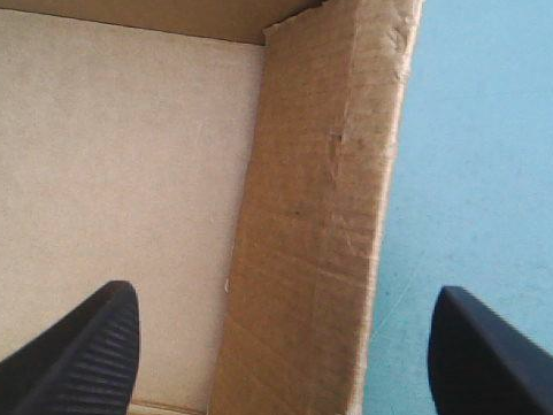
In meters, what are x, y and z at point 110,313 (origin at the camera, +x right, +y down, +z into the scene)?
(-0.030, 0.019, 0.104)

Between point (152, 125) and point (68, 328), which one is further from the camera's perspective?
point (152, 125)

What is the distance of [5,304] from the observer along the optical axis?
0.897ft

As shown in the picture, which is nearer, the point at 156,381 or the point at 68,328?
the point at 68,328

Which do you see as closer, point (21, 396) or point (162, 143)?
point (21, 396)

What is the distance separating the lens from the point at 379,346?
0.270 metres

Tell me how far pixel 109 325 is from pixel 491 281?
8.21 inches

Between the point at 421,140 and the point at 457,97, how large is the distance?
27 millimetres

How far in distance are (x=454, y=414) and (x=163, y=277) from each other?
18.3cm

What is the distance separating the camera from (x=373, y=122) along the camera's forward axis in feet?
0.521

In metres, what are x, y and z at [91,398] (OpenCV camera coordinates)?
(-0.031, 0.032, 0.098)

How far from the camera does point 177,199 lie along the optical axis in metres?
0.271

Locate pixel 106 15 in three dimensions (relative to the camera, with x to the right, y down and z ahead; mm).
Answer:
(-78, -88, 257)

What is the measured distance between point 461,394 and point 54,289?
0.712 feet

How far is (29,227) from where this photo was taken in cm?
27.3

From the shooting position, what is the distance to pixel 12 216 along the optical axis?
0.273 m

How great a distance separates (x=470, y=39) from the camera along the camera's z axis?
0.267 m

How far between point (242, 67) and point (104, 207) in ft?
0.308

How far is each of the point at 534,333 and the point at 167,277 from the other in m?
0.171

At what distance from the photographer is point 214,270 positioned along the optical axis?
270mm

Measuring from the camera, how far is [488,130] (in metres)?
0.267
